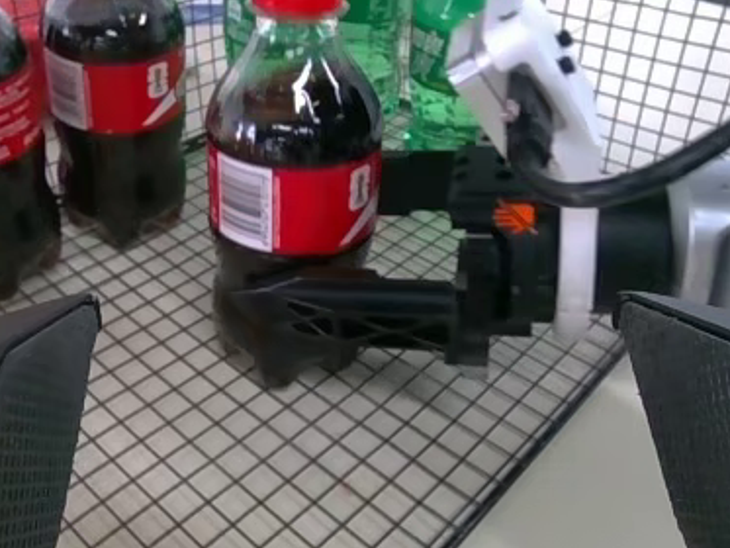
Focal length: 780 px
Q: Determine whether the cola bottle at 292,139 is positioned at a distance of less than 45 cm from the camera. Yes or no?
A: yes
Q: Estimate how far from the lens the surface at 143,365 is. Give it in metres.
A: ~0.301 m
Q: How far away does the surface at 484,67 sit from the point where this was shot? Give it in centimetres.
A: ~21.4 cm
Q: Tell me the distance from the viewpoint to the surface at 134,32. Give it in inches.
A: ~11.7 in
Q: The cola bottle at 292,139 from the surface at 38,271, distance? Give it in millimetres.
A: ~160 mm
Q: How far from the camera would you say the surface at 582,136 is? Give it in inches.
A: ~9.1 in
